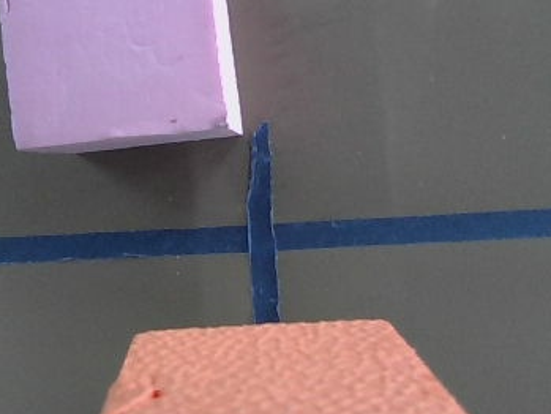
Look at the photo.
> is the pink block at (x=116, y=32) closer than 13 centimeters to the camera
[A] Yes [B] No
B
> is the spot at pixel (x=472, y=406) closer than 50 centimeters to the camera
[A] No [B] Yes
B
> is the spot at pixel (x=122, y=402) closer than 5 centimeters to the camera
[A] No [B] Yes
A
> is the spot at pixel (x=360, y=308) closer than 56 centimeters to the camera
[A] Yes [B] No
A
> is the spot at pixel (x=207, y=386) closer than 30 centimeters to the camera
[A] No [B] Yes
B
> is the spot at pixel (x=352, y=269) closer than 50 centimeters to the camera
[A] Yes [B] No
A
